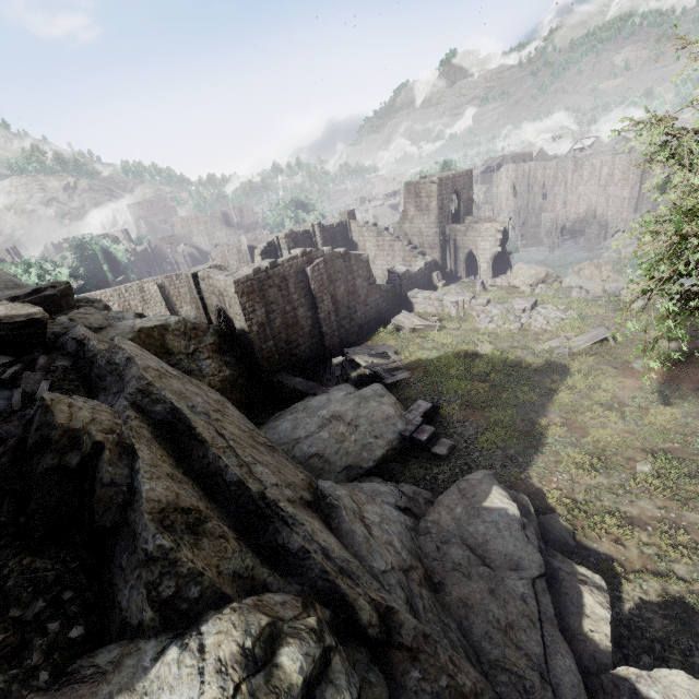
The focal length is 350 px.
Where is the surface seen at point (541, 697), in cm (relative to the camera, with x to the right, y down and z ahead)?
(317, 576, 579)

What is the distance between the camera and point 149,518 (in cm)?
465

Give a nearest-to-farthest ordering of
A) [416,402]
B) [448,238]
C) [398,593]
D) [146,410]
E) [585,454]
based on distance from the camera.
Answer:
[398,593]
[146,410]
[585,454]
[416,402]
[448,238]

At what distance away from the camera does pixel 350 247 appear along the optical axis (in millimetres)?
37281

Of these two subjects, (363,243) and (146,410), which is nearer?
(146,410)

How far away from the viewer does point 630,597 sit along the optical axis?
829 cm

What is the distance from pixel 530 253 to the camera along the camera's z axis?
5181cm

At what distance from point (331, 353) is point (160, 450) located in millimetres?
17226

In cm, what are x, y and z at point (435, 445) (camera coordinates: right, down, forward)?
(344, 384, 1403)

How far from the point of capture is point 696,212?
4535 millimetres

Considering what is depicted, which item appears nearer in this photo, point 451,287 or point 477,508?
point 477,508

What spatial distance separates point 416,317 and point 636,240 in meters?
35.2

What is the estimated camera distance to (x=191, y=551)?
15.4 ft

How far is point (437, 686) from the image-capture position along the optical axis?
188 inches

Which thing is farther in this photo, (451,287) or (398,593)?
(451,287)

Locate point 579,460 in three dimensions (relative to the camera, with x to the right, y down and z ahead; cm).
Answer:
(787, 380, 1197)

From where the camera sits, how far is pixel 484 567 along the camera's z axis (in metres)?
7.97

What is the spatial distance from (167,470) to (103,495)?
3.72ft

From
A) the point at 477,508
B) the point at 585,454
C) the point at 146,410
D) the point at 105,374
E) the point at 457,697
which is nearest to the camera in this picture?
the point at 457,697

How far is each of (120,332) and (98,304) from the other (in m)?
11.8

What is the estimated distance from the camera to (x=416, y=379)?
63.8 feet

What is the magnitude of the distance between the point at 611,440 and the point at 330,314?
53.0ft

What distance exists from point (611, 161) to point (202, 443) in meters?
58.3
